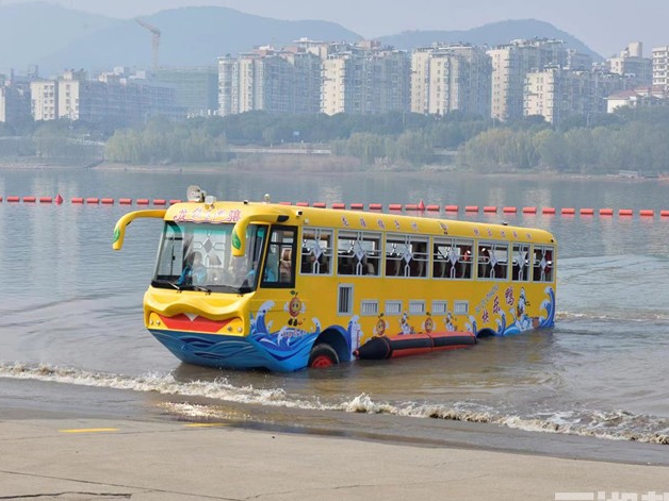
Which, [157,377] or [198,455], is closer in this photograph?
[198,455]

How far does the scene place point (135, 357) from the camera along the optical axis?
25.5 meters

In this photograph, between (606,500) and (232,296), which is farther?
(232,296)

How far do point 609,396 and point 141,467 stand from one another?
1126 centimetres

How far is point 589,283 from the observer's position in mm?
46733

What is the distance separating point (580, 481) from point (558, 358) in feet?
47.0

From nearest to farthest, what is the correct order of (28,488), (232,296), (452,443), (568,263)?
(28,488), (452,443), (232,296), (568,263)

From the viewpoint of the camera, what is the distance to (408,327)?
25.8 m

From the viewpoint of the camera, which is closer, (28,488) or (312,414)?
(28,488)

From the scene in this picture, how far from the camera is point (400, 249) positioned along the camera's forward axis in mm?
25349

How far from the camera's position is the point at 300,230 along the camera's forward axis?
22631mm

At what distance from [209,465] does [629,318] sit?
2416 cm

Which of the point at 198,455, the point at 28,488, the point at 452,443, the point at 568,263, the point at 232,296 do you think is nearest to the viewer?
the point at 28,488

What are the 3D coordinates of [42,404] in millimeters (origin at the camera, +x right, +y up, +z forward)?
(-3956, -2090, 18677)

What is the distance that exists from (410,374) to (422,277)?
2.97m

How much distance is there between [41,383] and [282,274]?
418cm

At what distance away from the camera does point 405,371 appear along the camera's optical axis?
24.0 m

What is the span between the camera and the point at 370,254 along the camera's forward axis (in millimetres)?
24589

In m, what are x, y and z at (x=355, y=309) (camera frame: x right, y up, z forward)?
(0.37, -1.03, 24.23)

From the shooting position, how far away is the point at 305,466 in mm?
13087

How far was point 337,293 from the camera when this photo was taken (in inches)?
932

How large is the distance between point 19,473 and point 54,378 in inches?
405

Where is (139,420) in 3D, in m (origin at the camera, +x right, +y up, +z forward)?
(-2.43, -2.12, 17.18)
